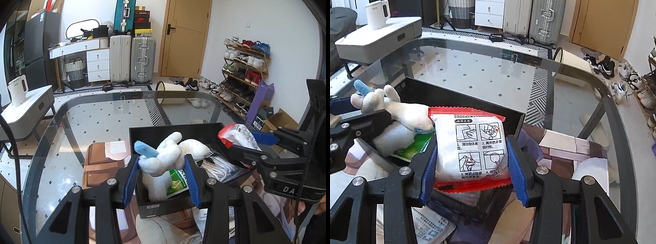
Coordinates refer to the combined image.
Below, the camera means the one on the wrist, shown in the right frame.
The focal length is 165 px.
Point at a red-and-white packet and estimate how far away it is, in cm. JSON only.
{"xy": [473, 146], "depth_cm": 10.4}
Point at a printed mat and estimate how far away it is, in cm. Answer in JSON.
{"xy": [572, 149], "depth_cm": 22.4}
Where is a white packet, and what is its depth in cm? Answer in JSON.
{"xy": [430, 229], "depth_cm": 12.1}
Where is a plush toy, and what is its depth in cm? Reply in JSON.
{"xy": [401, 109], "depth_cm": 15.0}
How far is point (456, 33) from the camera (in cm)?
185.7
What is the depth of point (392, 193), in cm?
5.7
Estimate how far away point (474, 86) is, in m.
0.36
